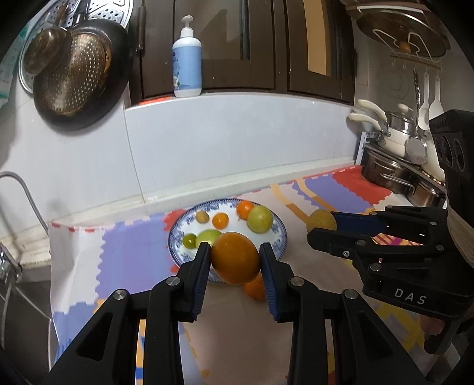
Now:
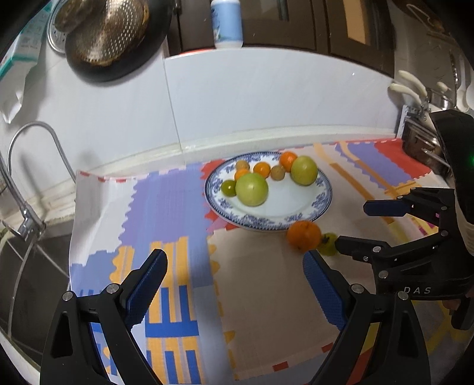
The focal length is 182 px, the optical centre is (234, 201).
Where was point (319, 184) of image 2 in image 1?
[274, 231]
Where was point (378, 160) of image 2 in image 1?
[336, 193]
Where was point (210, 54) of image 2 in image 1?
[169, 104]
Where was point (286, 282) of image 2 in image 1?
[247, 327]
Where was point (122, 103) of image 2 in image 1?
[86, 154]
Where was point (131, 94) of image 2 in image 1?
[94, 145]
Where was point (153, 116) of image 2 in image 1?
[116, 168]
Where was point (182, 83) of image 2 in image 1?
[142, 135]
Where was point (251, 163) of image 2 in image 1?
[210, 212]
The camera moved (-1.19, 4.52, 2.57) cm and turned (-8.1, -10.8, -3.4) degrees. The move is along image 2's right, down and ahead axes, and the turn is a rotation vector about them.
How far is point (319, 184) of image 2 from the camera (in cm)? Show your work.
Same point in image 1: (274, 231)
Lens distortion: too large to triangulate
Estimated depth: about 29.8 cm
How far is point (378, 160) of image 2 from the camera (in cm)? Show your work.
Same point in image 1: (336, 193)
Lens distortion: too large to triangulate
Estimated depth: about 37.2 cm
